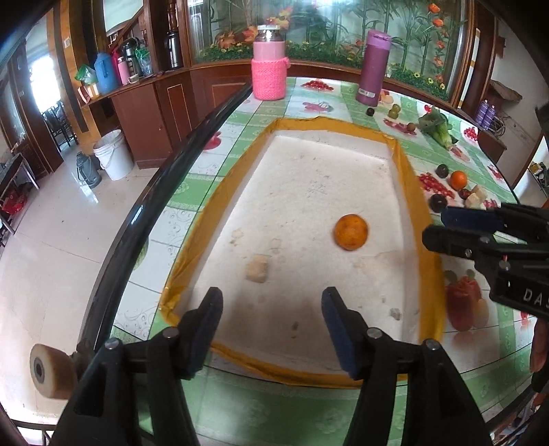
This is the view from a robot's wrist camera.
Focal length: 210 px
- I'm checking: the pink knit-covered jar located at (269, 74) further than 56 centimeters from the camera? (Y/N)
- N
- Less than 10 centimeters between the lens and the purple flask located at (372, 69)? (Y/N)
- N
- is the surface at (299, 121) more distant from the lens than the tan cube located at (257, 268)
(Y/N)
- Y
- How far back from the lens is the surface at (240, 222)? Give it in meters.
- Maybe 0.201 meters.
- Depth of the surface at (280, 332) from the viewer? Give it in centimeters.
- 14.3 centimeters from the camera.
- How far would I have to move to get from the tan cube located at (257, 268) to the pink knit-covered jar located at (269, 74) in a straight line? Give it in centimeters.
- It comes to 40.4 centimeters.
